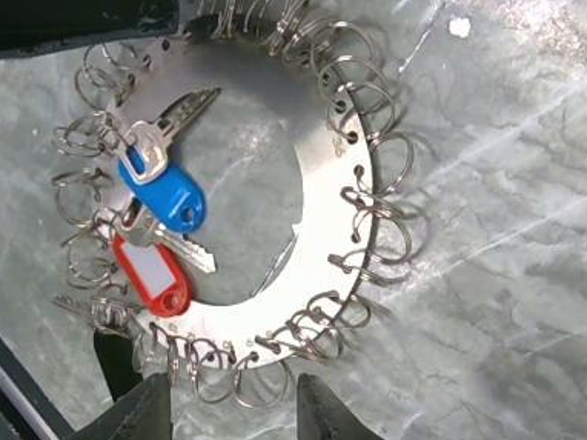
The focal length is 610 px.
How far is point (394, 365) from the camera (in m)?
0.216
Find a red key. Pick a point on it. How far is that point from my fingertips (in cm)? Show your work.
Where the fingertips would meet: pixel (231, 387), depth ~ 14.9 cm
Red key: pixel (154, 270), depth ~ 26.5 cm
Ahead = object depth - fingertip depth = 26.5 - 14.9 = 11.6 cm
Right of the fingertips ~ -3.8 cm
Down from the fingertips ~ -3.7 cm
Total distance = sqrt(ahead**2 + right**2 + down**2) = sqrt(11.6**2 + (-3.8)**2 + (-3.7)**2) = 12.8 cm
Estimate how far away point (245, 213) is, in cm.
24.0
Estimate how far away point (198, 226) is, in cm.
25.4
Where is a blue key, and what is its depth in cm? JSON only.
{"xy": [174, 199], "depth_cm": 25.1}
